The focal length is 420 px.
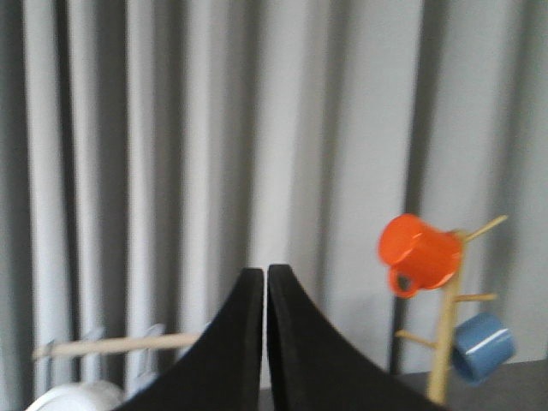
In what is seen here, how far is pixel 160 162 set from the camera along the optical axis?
1.923 feet

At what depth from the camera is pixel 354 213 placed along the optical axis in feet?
2.103

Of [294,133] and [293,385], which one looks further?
[294,133]

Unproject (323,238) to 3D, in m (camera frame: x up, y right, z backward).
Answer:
(-0.083, 0.078, -0.669)

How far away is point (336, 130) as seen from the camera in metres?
0.623

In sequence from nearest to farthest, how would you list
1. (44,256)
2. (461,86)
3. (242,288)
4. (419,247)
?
(242,288) < (419,247) < (44,256) < (461,86)

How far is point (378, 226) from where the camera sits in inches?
25.14

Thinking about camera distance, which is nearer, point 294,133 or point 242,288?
point 242,288

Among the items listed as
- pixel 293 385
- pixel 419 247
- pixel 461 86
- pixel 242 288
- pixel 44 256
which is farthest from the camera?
pixel 461 86

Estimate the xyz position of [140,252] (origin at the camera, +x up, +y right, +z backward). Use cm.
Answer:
(-9.1, -18.6, -58.7)

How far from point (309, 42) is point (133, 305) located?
445mm

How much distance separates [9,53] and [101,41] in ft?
0.395

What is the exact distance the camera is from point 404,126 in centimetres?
61.5

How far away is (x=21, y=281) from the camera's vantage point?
60.4 centimetres

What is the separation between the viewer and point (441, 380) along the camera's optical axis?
1.882ft

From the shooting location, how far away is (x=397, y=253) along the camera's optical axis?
0.507m

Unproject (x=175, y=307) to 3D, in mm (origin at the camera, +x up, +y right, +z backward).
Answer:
(-185, -151, -644)

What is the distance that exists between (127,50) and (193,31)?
91mm

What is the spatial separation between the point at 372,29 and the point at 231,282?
1.399ft

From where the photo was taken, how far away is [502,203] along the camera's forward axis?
68.0cm

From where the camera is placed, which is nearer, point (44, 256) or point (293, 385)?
point (293, 385)

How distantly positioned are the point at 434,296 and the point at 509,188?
21.5 centimetres

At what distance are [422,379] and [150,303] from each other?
43.8 cm
